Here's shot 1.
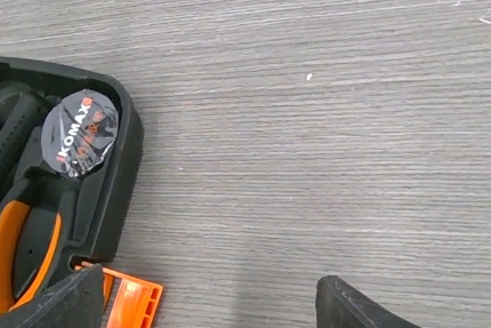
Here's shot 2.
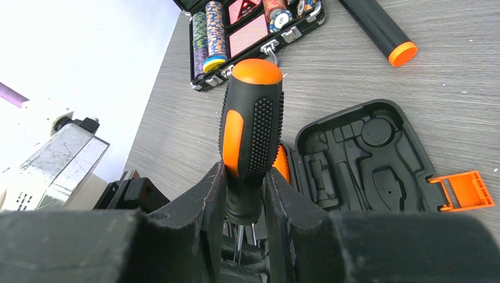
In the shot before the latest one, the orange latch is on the left.
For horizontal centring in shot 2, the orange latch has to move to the left.
